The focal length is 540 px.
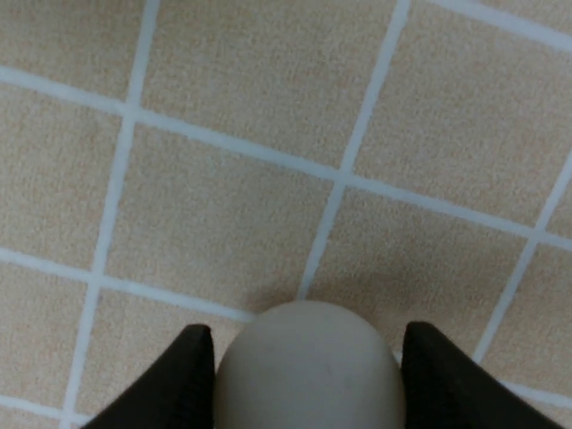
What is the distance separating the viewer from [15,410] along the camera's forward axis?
0.439ft

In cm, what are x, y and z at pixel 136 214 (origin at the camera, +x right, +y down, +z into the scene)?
(-3.3, 0.0, 11.9)

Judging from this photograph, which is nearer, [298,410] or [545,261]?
[298,410]

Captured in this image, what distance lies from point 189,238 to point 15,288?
0.04 meters

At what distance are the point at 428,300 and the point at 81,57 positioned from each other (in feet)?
0.30

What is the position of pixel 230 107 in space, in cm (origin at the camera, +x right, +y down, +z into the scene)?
(-1.2, -2.2, 11.3)

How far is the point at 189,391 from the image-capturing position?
0.10 meters

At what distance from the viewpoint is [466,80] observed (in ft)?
0.37

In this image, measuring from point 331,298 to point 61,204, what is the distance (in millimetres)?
64

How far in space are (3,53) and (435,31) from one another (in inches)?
3.39

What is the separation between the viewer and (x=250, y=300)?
12.7 centimetres

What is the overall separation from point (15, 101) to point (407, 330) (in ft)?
0.30

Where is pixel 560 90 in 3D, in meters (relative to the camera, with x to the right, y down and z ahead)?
(0.057, -0.026, 0.114)

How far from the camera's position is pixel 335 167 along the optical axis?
11.7cm

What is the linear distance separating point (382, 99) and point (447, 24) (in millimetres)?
19

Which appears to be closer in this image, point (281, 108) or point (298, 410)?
point (298, 410)

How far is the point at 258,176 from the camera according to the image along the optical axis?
0.12 metres

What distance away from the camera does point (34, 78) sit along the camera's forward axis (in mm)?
110

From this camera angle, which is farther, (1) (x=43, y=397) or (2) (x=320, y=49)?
(1) (x=43, y=397)

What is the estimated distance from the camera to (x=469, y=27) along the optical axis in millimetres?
109

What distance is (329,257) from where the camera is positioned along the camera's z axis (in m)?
0.12
